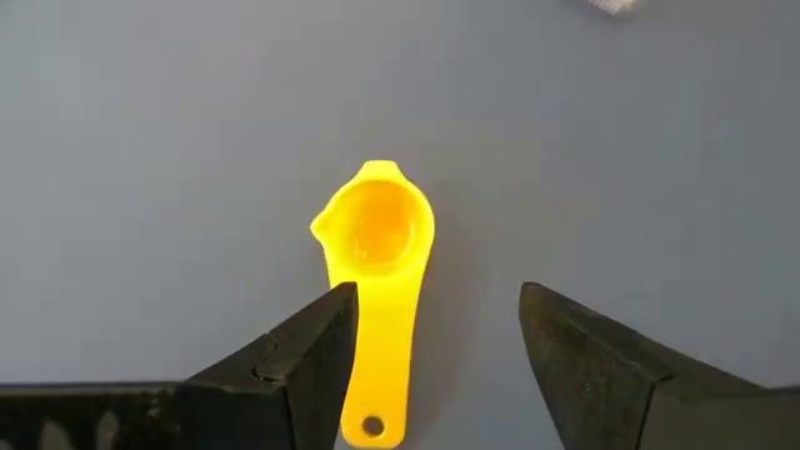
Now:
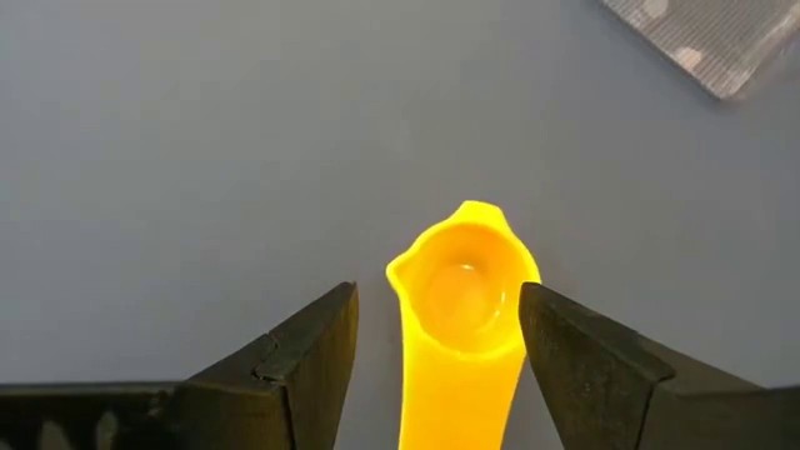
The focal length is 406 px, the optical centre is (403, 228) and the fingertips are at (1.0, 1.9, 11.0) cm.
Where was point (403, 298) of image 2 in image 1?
[327, 247]
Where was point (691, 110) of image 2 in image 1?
[588, 33]
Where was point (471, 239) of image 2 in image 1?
[377, 190]
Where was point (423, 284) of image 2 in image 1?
[345, 232]
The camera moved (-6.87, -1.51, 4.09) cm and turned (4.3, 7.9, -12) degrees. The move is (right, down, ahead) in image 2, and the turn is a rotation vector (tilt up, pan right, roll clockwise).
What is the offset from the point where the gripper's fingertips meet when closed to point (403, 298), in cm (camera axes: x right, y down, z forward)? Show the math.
In image 1: (327, 247)
Lens distortion: small
With the camera's turn undone = (327, 247) rotated by (-4.3, -7.9, 12) degrees = (261, 256)
Shift in x = 261 − 403 = -142 px
Pixels from centre = 261 − 403 = -142 px
Depth = (focal length × move right − pixels from centre × move ahead) ÷ shift = (406 × (-6.87) − (-142) × 4.09) ÷ (-142) = (-2789.22 − (-580.78)) ÷ (-142) = -2208.44 ÷ (-142) = 15.6 cm
Right of the camera = (x − centre x) × depth ÷ focal length = (403 − 403) × 15.6 ÷ 406 = 0.0 cm
Down from the camera = (y − centre y) × depth ÷ focal length = (298 − 228) × 15.6 ÷ 406 = 2.7 cm
Offset = (right, down, depth) − fingertips = (0.0, 2.7, 15.6) − (1.0, 1.9, 11.0) = (-1.0, 0.8, 4.6) cm
Would the fingertips close on that exact spot? no
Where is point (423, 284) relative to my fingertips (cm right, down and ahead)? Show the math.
In image 1: (345, 232)
Lens distortion: small
With the camera's turn undone = (345, 232) rotated by (-4.3, -7.9, 12) degrees = (284, 244)
Shift in x = 284 − 423 = -139 px
Pixels from centre = 284 − 403 = -119 px
Depth = (focal length × move right − pixels from centre × move ahead) ÷ shift = (406 × (-6.87) − (-119) × 4.09) ÷ (-139) = (-2789.22 − (-486.71)) ÷ (-139) = -2302.51 ÷ (-139) = 16.6 cm
Right of the camera = (x − centre x) × depth ÷ focal length = (423 − 403) × 16.6 ÷ 406 = 0.8 cm
Down from the camera = (y − centre y) × depth ÷ focal length = (284 − 228) × 16.6 ÷ 406 = 2.3 cm
Offset = (right, down, depth) − fingertips = (0.8, 2.3, 16.6) − (1.0, 1.9, 11.0) = (-0.2, 0.4, 5.6) cm
Would the fingertips close on that exact spot? no
